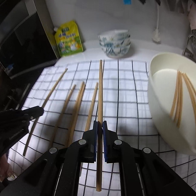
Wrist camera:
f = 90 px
<question>please estimate depth for the yellow pouch at pixel (68, 40)</question>
<answer>Approximately 36.5 cm.</answer>
<question>please estimate depth for the chopsticks at pixel (76, 105)</question>
<answer>Approximately 22.6 cm.</answer>
<question>please estimate depth for pixel (174, 104)</question>
<answer>Approximately 15.7 cm.</answer>
<question>please estimate depth for pixel (136, 57)</question>
<answer>Approximately 32.1 cm.</answer>
<question>please estimate depth for pixel (86, 121)</question>
<answer>Approximately 19.9 cm.</answer>
<question>please estimate depth for pixel (134, 178)</question>
<answer>Approximately 3.7 cm.</answer>
<question>Pixel (94, 82) vs pixel (73, 28): is the first one nearer the camera?</question>
<answer>Yes.</answer>
<question>Camera distance of pixel (68, 30)?</question>
<answer>Approximately 33.3 cm.</answer>
